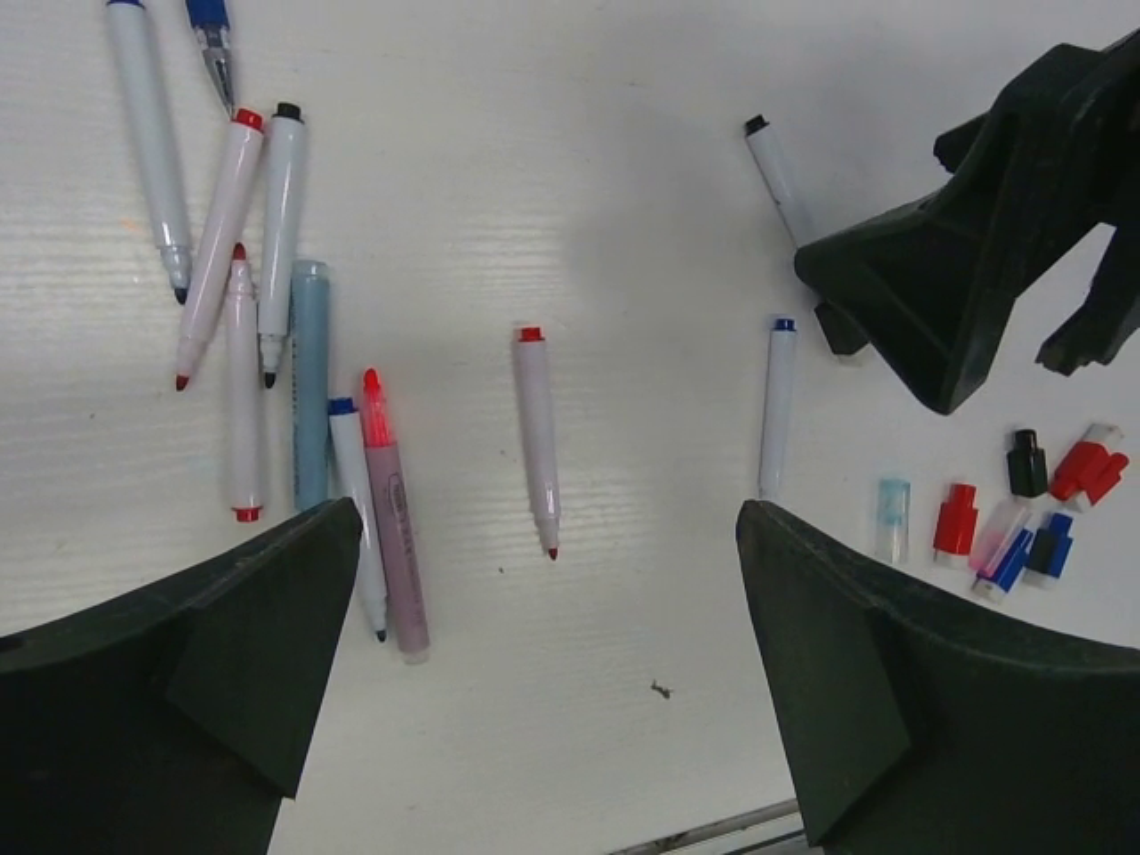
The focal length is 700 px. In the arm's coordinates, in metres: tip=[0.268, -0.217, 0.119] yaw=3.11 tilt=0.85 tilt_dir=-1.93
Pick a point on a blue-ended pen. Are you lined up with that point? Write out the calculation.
Blue-ended pen: pixel (211, 25)
Going straight down, the gripper lands at: (453, 455)
Gap right in the picture ≈ -0.070 m
Gap up in the picture ≈ 0.133 m
Picture right, in the arm's axes = (cos(yaw), sin(yaw)) = (cos(3.11), sin(3.11)) = (-1.000, 0.032)
Picture up, in the arm's axes = (-sin(yaw), cos(yaw)) = (-0.032, -1.000)
Move = gap right × picture right + gap up × picture up = -0.070 × (-1.000, 0.032) + 0.133 × (-0.032, -1.000) = (0.066, -0.135) m
Goal = tip + move = (0.268, -0.217) + (0.066, -0.135) = (0.334, -0.352) m
Distance to move = √(0.066² + (-0.135)²) = 0.150 m
Lined up (within 0.02 m)? 0.150 ≥ 0.02, so no
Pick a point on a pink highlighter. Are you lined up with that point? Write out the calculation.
Pink highlighter: pixel (382, 453)
Going straight down, the gripper lands at: (453, 455)
Gap right in the picture ≈ -0.025 m
Gap up in the picture ≈ 0.003 m
Picture right, in the arm's axes = (cos(yaw), sin(yaw)) = (cos(3.11), sin(3.11)) = (-1.000, 0.032)
Picture up, in the arm's axes = (-sin(yaw), cos(yaw)) = (-0.032, -1.000)
Move = gap right × picture right + gap up × picture up = -0.025 × (-1.000, 0.032) + 0.003 × (-0.032, -1.000) = (0.025, -0.004) m
Goal = tip + move = (0.268, -0.217) + (0.025, -0.004) = (0.293, -0.221) m
Distance to move = √(0.025² + (-0.004)²) = 0.025 m
Lined up (within 0.02 m)? 0.025 ≥ 0.02, so no
